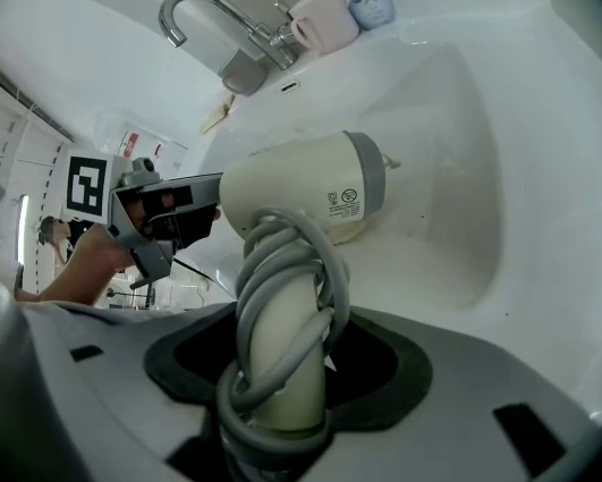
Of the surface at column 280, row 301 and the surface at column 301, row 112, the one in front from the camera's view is the surface at column 280, row 301.
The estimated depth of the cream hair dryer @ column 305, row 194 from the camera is 10.1 cm.
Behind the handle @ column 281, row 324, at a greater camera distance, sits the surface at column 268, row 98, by 24.5 cm.
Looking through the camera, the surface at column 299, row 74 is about 24.1 cm away.
